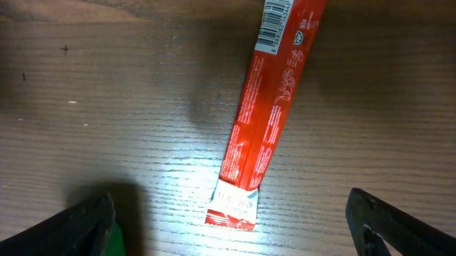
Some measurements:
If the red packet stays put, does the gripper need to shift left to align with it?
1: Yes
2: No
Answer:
2: No
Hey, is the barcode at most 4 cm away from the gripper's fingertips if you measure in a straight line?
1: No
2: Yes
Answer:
1: No
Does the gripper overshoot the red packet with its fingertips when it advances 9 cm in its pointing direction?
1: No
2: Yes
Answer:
2: Yes
